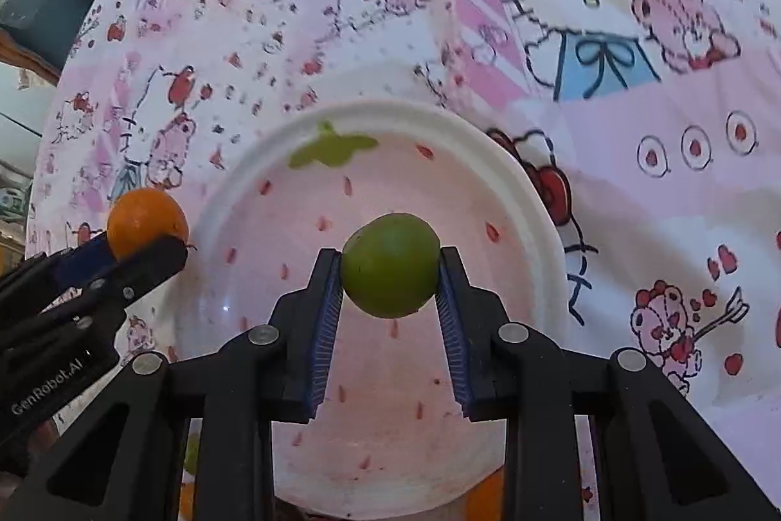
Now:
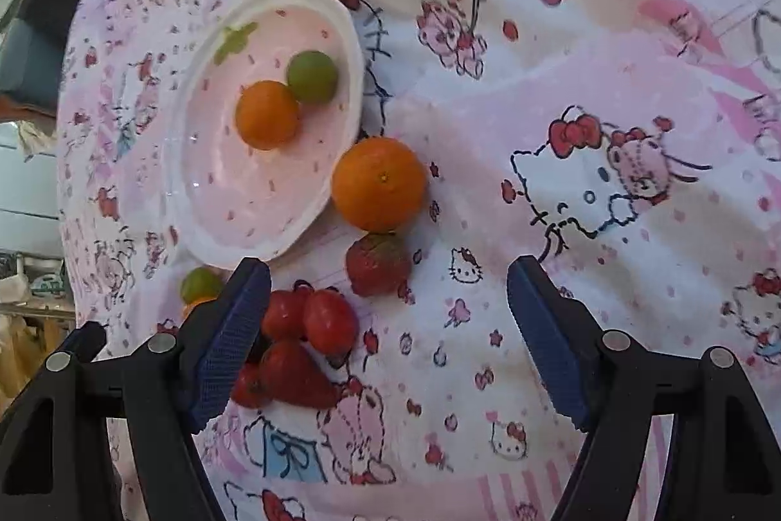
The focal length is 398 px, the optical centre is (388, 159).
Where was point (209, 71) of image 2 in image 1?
[276, 171]
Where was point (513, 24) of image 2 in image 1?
[740, 359]
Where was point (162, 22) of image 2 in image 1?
[220, 34]
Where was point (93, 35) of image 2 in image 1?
[128, 2]
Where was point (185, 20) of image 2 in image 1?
[255, 54]
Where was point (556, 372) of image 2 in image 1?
on the gripper
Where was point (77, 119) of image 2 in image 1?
[78, 103]
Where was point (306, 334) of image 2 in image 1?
out of view
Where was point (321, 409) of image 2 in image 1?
out of view
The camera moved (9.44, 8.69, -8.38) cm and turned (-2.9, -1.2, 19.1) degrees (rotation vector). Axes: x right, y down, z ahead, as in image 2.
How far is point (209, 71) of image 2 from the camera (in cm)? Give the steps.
Same point in image 1: (276, 171)
Lens distortion: too large to triangulate
Depth by eye ≈ 29.7 cm
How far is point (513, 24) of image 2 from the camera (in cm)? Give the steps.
Same point in image 1: (740, 359)
Lens distortion: too large to triangulate
Depth by eye ≈ 17.3 cm
